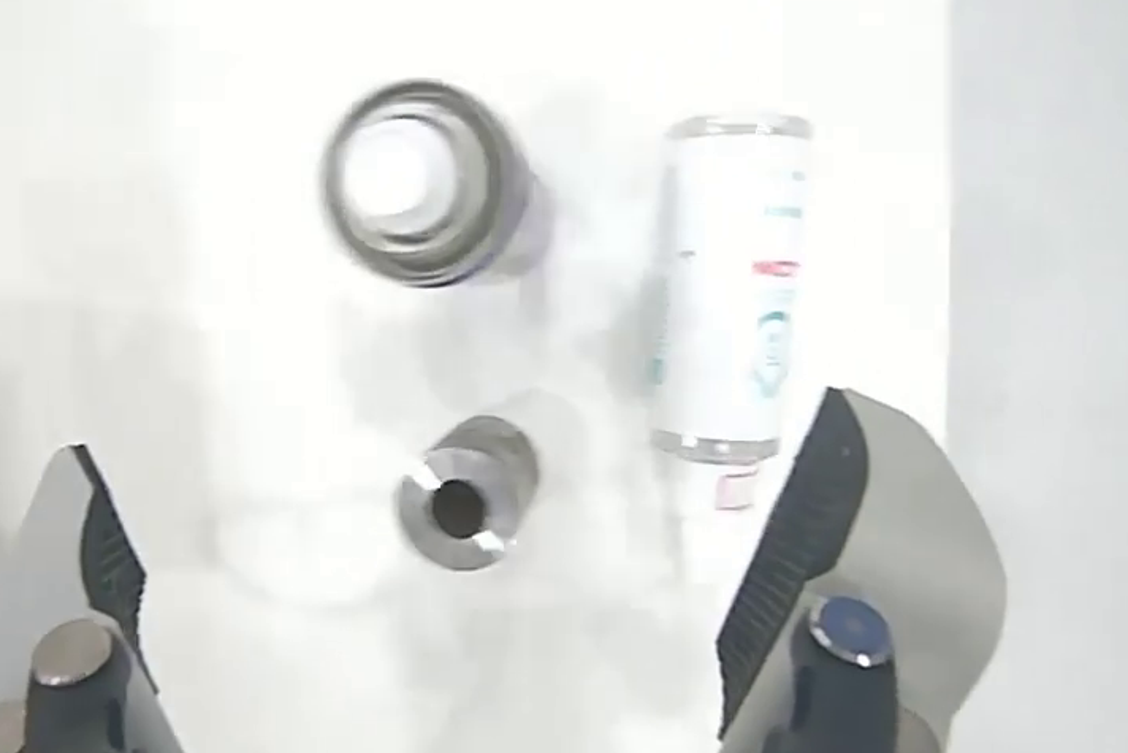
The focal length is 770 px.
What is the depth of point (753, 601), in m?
0.097
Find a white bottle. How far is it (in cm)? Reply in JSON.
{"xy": [734, 290], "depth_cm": 20.6}
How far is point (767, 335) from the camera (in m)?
0.208
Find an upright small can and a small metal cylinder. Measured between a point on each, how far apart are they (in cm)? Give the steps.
Upright small can: at (423, 203), depth: about 14.8 cm
Small metal cylinder: at (468, 492), depth: about 22.3 cm
Difference across the image: about 6.8 cm
Depth difference = 22.3 - 14.8 = 7.5 cm
Straight-line distance = sqrt(difference across the image^2 + depth difference^2) = sqrt(6.8^2 + 7.5^2) = 10.1 cm
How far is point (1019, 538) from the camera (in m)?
0.726
